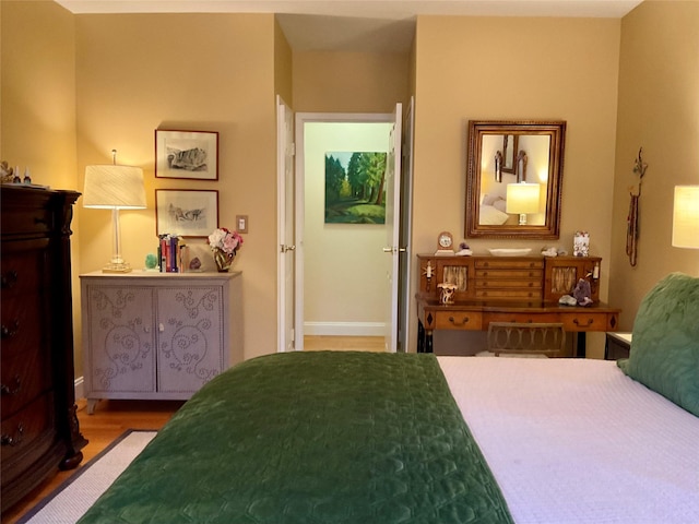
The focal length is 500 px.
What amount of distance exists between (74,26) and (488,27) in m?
2.79

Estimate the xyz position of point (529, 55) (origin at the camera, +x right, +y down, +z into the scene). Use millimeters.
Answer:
(1225, -1412, 3424)

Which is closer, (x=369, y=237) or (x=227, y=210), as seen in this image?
(x=227, y=210)

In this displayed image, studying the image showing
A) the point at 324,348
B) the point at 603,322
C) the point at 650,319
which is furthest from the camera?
the point at 324,348

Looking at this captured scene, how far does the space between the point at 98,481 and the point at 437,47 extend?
3.26 meters

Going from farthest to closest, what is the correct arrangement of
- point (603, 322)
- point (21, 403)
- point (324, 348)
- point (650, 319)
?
1. point (324, 348)
2. point (603, 322)
3. point (21, 403)
4. point (650, 319)

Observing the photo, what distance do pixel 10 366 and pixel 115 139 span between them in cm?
190

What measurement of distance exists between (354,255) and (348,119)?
5.16ft

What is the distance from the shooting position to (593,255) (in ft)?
11.4

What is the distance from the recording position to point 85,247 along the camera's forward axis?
3.51 metres

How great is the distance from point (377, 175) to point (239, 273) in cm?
231

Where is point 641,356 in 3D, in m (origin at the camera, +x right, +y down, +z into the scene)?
(0.94, 0.31, 1.62)

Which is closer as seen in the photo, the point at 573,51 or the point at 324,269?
the point at 573,51

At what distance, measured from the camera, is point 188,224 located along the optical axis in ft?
11.5

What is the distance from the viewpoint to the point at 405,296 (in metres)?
3.80

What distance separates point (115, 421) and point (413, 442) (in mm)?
2631

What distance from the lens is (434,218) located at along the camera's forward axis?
353 centimetres

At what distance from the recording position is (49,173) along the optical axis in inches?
124

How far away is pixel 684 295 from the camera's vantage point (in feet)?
5.11

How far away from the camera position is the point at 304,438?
44.6 inches

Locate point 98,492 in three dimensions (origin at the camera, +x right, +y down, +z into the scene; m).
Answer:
(-1.15, 1.06, 2.30)

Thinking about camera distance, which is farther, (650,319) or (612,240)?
(612,240)

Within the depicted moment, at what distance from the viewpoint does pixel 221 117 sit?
11.4 feet
